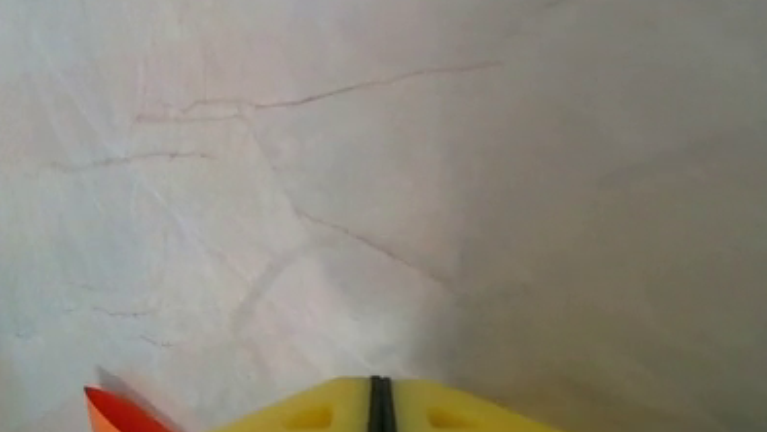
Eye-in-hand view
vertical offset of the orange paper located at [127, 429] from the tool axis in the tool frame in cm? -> Looks like 6 cm down.
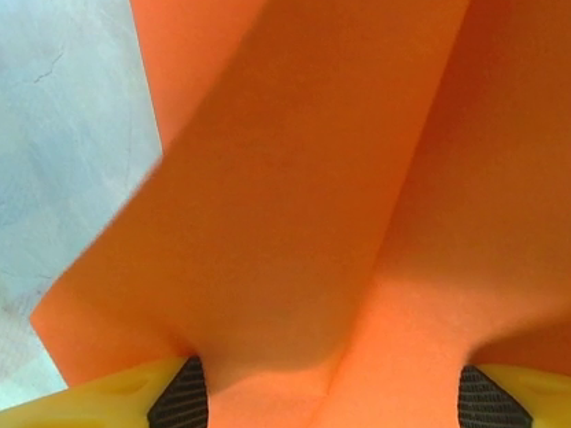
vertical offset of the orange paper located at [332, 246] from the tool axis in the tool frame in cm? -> Looks like 2 cm up.
